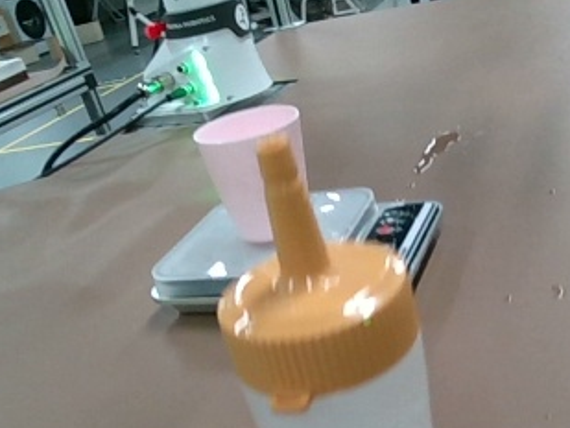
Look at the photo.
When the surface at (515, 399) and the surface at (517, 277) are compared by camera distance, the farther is the surface at (517, 277).
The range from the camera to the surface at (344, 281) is 185 mm.
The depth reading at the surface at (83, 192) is 913 mm.
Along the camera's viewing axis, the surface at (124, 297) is 604 mm out.
